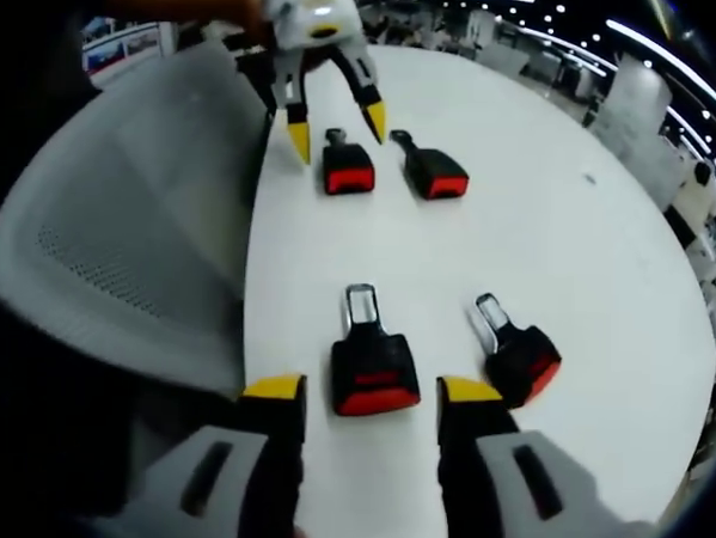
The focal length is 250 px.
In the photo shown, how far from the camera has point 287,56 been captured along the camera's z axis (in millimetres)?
173

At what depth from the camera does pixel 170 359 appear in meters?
0.108

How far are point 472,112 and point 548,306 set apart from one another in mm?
447

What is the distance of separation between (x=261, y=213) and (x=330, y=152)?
94mm

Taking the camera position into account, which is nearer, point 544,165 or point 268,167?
point 268,167

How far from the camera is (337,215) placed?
0.756 feet

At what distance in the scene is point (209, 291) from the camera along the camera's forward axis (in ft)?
0.571

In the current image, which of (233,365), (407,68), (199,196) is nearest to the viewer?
(233,365)

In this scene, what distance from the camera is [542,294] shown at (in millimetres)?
188

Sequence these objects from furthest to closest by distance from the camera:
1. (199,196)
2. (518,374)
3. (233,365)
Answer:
(199,196)
(233,365)
(518,374)

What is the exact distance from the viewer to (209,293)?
0.173 meters

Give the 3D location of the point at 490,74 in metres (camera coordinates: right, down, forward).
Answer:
(0.674, -0.994, 0.872)

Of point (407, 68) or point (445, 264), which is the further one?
point (407, 68)

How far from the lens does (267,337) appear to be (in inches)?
6.52

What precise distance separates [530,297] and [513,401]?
100mm

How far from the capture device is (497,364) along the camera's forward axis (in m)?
0.140

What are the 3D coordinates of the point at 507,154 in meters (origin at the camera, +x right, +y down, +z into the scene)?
(0.241, -0.185, 0.328)

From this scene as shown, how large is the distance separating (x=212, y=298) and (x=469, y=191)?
0.916 feet

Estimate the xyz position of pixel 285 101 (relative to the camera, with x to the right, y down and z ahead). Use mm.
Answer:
(-72, -165, 202)

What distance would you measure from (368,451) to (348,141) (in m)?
0.338

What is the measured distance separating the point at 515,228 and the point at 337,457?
26.5 centimetres

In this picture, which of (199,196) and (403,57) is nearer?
(199,196)

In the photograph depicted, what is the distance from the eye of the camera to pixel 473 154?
31.2cm
